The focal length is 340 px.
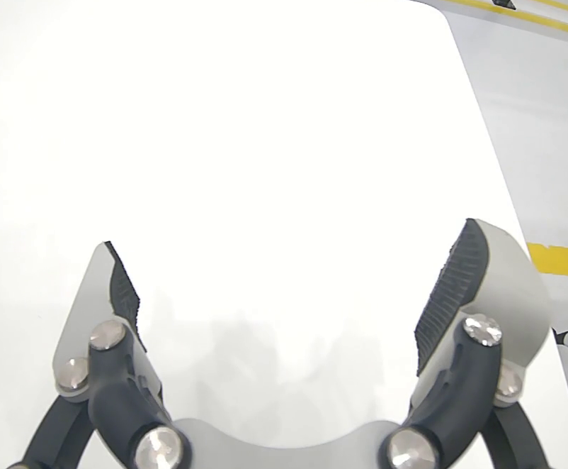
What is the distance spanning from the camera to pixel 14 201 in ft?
0.72

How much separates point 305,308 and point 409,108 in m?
0.21

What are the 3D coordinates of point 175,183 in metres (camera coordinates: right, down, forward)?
(-0.076, -0.037, 0.238)

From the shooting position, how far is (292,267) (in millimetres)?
218

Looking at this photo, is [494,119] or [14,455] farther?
[494,119]

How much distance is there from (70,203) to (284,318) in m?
0.15

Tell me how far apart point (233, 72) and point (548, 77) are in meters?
1.94

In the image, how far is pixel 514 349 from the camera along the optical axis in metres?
0.08

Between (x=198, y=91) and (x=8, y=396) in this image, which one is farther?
(x=198, y=91)

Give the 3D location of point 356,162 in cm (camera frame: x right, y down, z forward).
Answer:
(5.6, -5.8, 26.3)

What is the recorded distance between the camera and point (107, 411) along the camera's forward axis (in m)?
0.07

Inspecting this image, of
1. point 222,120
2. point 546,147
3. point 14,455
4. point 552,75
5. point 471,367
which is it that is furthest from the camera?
point 552,75

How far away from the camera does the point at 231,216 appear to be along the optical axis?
231mm

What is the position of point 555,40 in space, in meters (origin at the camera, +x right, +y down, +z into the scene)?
(1.561, -1.103, 1.704)

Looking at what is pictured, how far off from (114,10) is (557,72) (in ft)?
6.85

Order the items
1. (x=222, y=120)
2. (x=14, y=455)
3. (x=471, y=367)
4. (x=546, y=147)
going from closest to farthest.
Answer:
(x=471, y=367), (x=14, y=455), (x=222, y=120), (x=546, y=147)

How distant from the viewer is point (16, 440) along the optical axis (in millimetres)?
165

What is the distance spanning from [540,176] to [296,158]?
1368 millimetres

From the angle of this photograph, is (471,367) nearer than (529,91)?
Yes

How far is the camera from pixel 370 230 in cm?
23.5

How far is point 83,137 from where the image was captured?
0.25m

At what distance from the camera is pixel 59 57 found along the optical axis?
11.24 inches

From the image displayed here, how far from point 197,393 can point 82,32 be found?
1.076ft
